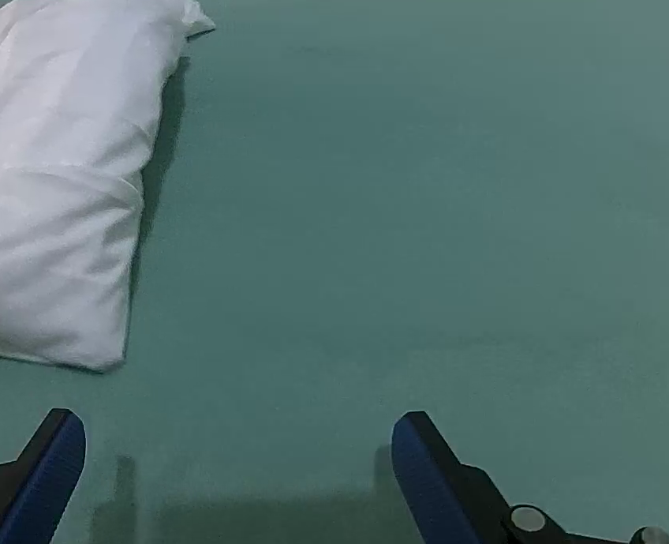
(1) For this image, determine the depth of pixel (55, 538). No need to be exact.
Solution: roughly 13 cm
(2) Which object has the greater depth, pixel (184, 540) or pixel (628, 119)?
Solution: pixel (628, 119)
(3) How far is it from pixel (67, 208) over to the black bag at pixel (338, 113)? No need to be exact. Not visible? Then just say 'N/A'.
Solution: N/A
